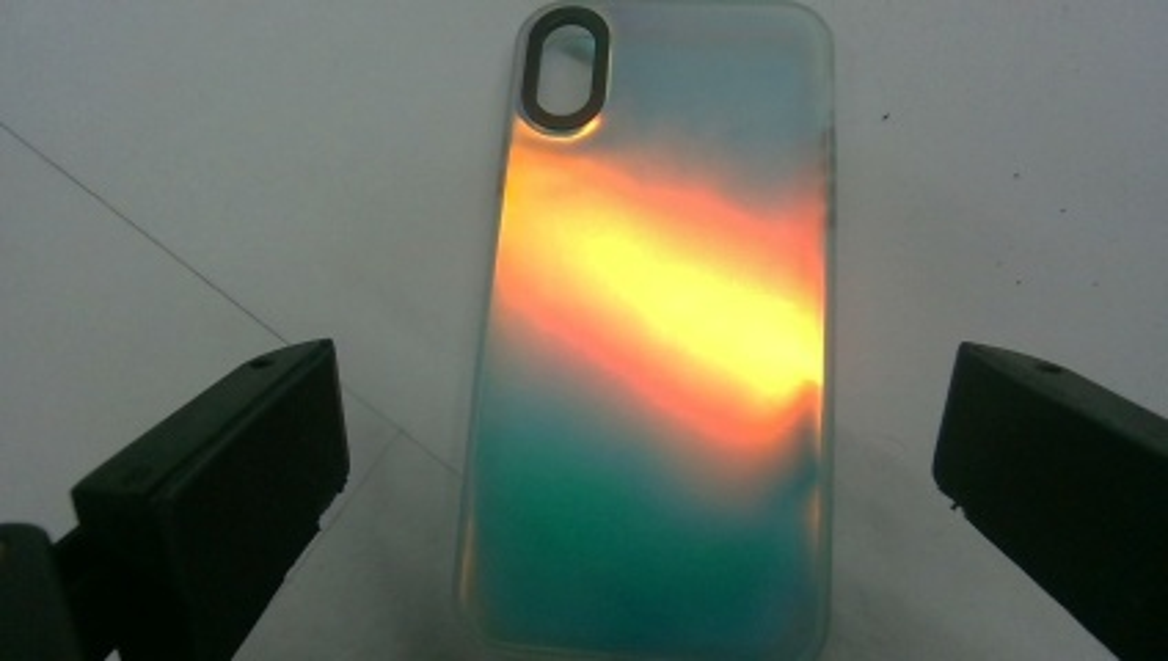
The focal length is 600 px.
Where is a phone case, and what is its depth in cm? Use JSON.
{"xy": [662, 342], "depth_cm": 13.4}
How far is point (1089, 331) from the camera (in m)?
0.130
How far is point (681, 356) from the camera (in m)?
0.133
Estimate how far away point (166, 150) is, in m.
0.152
